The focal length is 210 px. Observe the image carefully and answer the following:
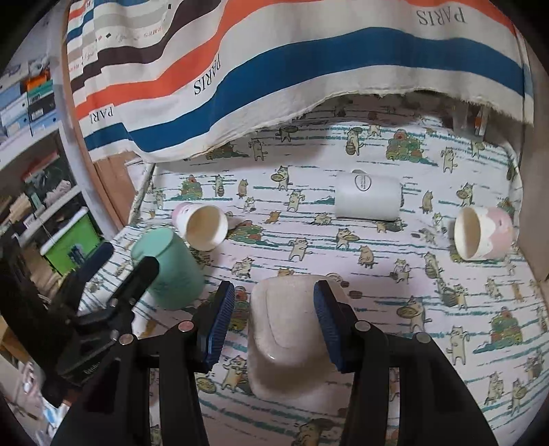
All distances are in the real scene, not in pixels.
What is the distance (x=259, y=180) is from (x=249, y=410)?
16.29 inches

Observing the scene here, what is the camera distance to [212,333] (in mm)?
75

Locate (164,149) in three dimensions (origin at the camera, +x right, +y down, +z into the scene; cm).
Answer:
(-25.0, -18.5, 40.5)

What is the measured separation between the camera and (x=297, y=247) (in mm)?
325

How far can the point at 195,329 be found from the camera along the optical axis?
2.97 inches

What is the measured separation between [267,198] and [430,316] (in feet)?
1.212

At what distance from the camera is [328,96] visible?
284mm

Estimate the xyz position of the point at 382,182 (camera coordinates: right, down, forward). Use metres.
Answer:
(0.173, -0.079, 0.299)

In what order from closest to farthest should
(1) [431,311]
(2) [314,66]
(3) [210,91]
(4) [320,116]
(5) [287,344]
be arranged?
(5) [287,344] → (1) [431,311] → (2) [314,66] → (3) [210,91] → (4) [320,116]

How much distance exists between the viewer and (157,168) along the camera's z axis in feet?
1.617

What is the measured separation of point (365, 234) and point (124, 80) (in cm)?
64.3

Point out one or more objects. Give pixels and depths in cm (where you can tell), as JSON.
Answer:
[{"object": "pale pink-white mug", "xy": [191, 226], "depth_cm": 34.1}, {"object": "green bin", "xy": [69, 240]}]

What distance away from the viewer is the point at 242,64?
23.2 centimetres

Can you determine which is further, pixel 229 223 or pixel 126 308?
pixel 229 223

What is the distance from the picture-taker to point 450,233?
11.59 inches

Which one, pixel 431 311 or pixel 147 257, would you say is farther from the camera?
pixel 431 311

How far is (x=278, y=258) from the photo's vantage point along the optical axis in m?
0.314

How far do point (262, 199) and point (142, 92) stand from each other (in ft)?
1.330
